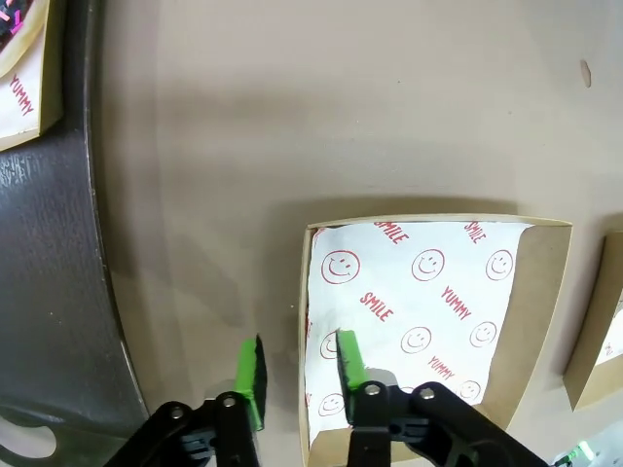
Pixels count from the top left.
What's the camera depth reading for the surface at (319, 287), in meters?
0.163 metres
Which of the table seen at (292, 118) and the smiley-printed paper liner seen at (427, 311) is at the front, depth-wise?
the table
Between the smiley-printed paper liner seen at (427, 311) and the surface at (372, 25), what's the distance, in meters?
0.142 metres
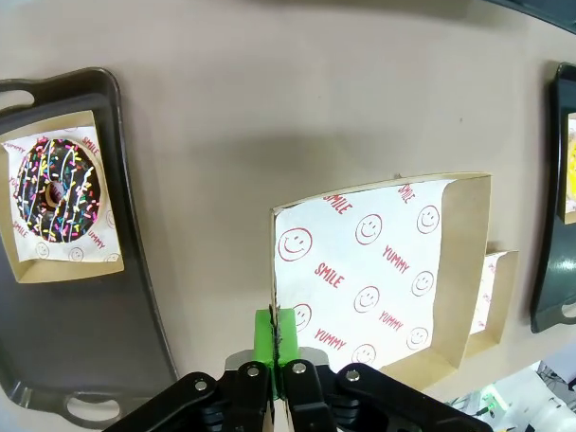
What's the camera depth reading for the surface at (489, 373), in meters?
0.439 metres
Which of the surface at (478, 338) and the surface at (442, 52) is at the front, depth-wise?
the surface at (442, 52)
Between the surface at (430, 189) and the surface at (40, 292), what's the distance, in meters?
0.393 metres
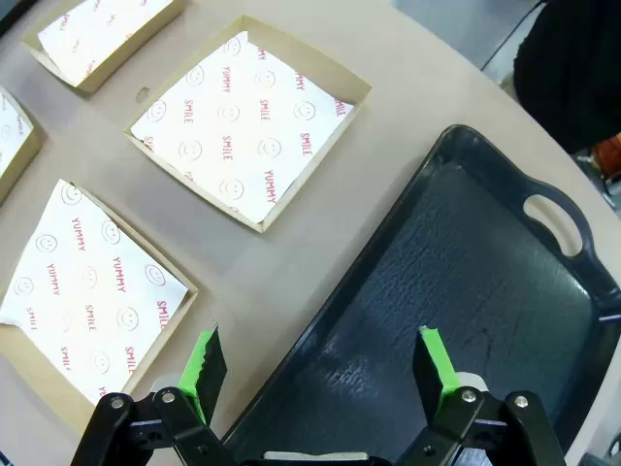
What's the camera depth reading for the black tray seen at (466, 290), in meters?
0.263 metres
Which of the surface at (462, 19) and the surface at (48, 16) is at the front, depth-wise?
the surface at (48, 16)
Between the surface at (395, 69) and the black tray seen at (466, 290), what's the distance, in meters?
0.206 metres
